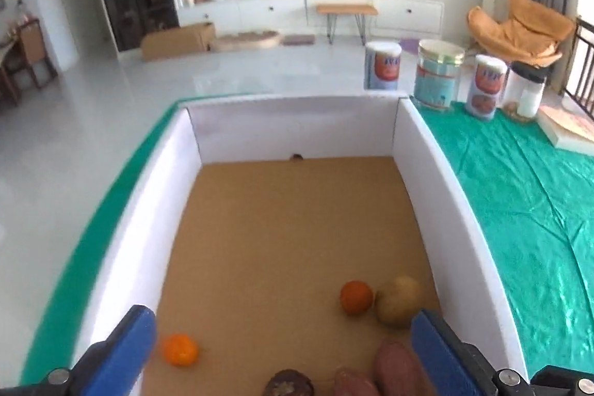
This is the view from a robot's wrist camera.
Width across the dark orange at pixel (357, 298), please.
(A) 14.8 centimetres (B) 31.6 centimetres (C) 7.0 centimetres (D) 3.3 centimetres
(D)

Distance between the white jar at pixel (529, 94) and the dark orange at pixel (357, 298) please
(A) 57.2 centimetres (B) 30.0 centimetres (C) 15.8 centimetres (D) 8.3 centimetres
(A)

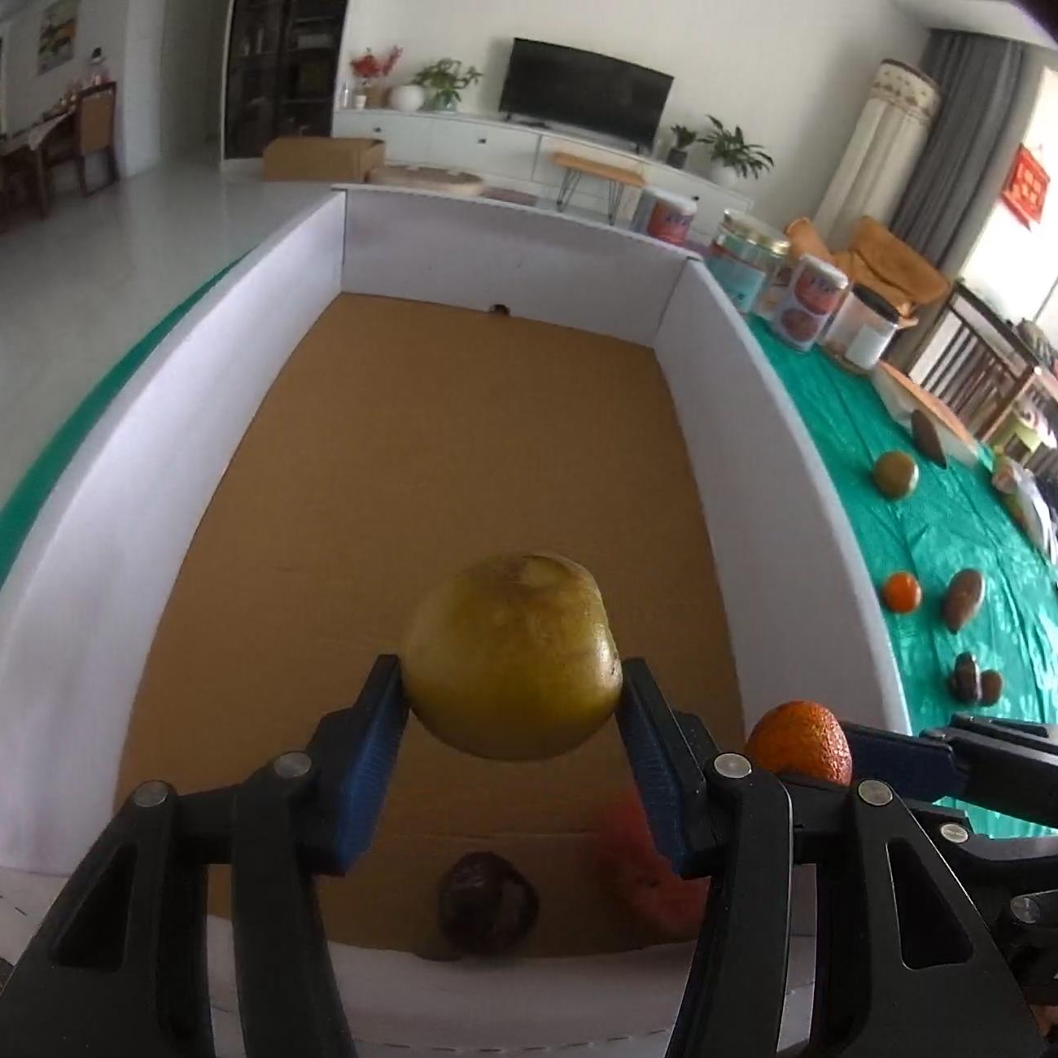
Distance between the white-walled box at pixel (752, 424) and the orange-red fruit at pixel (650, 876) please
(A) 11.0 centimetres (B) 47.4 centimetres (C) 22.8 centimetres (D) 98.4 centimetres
(C)

